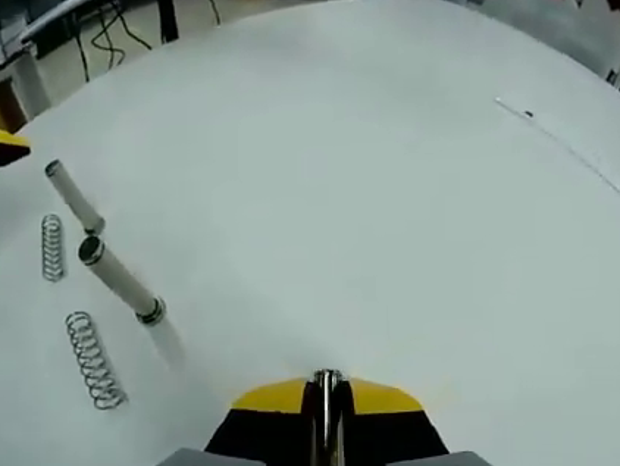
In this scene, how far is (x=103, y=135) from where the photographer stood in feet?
0.813

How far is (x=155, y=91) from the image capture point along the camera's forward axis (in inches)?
11.59

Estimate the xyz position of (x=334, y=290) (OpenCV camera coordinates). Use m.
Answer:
(0.012, 0.028, 0.149)

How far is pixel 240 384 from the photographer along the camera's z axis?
12.1cm

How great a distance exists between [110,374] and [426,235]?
18.5 cm

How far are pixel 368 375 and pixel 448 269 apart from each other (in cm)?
7.2

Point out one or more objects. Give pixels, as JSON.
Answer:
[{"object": "metal pin", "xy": [328, 435]}]

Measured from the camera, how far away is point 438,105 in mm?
258

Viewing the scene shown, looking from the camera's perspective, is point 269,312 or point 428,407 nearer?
point 428,407

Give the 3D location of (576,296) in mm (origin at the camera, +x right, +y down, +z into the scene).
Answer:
(166, 37, 138)

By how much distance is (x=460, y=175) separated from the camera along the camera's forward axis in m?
0.198

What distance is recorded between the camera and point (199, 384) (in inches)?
4.76

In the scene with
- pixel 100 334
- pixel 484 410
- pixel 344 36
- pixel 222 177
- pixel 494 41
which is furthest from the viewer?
pixel 494 41

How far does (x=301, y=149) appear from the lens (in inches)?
8.44

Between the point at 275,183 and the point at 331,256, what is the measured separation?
64 mm

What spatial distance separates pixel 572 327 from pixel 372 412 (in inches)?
5.60

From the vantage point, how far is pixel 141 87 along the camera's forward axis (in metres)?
0.308

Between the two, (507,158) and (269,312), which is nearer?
(269,312)
